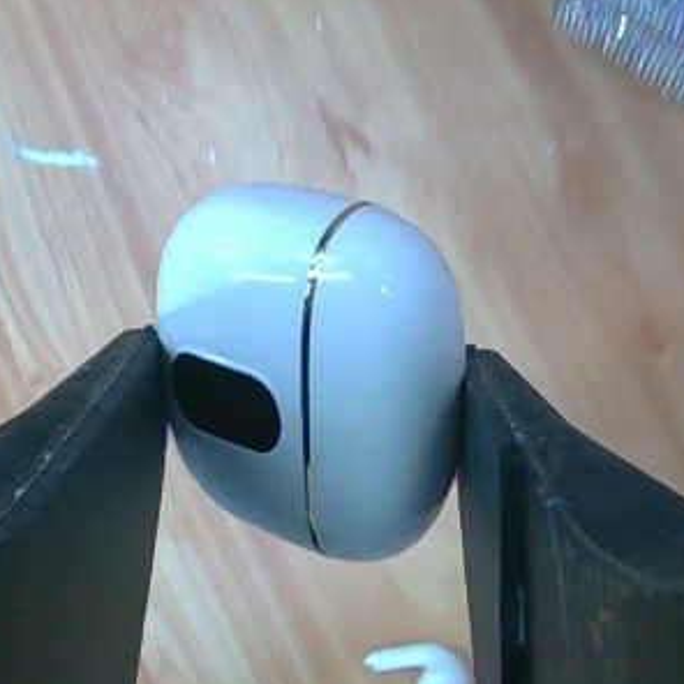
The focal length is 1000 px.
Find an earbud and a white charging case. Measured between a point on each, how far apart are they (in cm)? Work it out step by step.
Earbud: pixel (426, 657), depth ≈ 30.0 cm
White charging case: pixel (310, 310), depth ≈ 11.9 cm
Gap in the image plane ≈ 12.0 cm
Depth gap = 30.0 - 11.9 = 18.1 cm
Distance = √(gap in the image plane² + depth gap²) = √(12.0² + 18.1²) = 21.7 cm
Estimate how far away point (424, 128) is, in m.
0.307
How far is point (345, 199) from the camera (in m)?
0.127
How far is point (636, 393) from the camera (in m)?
0.294
